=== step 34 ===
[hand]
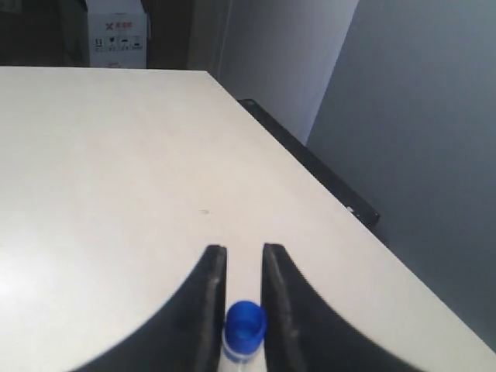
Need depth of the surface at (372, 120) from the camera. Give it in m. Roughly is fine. 0.88
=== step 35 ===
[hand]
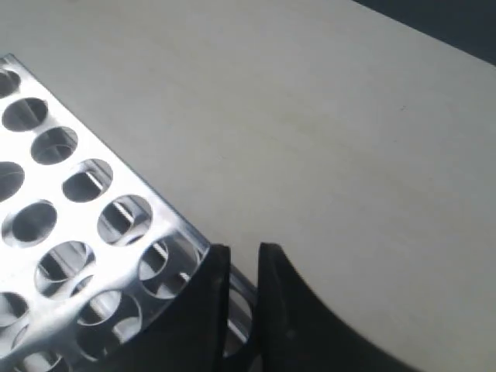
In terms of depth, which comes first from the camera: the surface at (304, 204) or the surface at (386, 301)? surface at (386, 301)
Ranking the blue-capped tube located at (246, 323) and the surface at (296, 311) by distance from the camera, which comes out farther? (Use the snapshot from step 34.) blue-capped tube located at (246, 323)
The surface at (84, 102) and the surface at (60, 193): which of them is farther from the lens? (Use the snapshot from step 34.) surface at (84, 102)
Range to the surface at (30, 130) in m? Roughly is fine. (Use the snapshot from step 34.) 0.51
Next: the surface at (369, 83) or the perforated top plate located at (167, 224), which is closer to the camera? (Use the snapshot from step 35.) perforated top plate located at (167, 224)
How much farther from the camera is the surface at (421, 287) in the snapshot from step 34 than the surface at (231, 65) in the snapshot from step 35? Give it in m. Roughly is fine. 0.10
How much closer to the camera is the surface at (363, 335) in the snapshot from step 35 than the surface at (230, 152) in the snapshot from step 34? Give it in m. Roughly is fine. 0.37
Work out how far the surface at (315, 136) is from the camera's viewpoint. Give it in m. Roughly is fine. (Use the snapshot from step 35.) 0.29
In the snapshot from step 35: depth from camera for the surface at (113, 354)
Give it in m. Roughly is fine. 0.06
